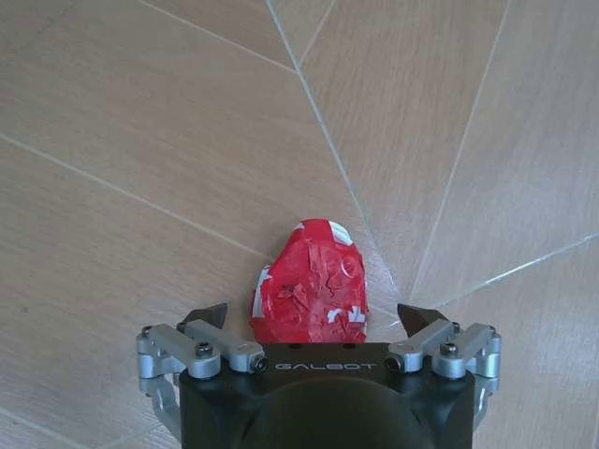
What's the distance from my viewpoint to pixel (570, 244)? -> ~11.0 in
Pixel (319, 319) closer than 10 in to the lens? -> Yes
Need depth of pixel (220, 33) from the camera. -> ~11.2 in
